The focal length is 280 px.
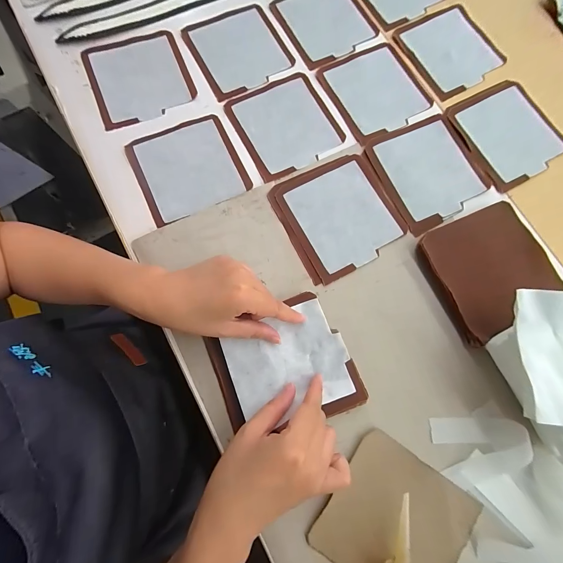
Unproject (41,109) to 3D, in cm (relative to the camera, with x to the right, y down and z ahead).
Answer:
(-46.0, -33.0, 54.3)

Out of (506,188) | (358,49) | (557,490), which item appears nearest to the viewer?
(557,490)

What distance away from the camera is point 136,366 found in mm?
380

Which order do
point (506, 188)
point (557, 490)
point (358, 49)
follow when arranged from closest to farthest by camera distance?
1. point (557, 490)
2. point (506, 188)
3. point (358, 49)

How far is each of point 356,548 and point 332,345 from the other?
19.0 cm

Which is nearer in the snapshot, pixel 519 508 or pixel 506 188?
pixel 519 508

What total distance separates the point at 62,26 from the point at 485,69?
0.584 m

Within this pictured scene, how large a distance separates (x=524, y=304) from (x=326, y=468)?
0.233 metres

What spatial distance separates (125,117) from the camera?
0.365 meters

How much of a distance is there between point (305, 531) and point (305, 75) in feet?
1.775

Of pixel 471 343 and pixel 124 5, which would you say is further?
pixel 124 5

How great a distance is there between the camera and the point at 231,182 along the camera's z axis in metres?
0.355

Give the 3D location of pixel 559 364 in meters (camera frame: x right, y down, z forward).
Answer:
(0.250, 0.074, 0.255)

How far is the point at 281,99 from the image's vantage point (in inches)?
15.05

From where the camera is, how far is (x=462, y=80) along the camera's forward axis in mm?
390

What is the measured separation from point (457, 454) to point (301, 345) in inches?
7.74

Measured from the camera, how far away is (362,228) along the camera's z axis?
35.1 cm

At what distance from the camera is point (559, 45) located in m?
0.403

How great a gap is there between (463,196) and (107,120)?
462 mm

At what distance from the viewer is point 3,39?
0.526m

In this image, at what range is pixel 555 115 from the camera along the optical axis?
0.382 meters

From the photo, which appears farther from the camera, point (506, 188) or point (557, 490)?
point (506, 188)

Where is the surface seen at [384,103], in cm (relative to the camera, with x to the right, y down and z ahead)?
(13.7, -23.6, 37.8)
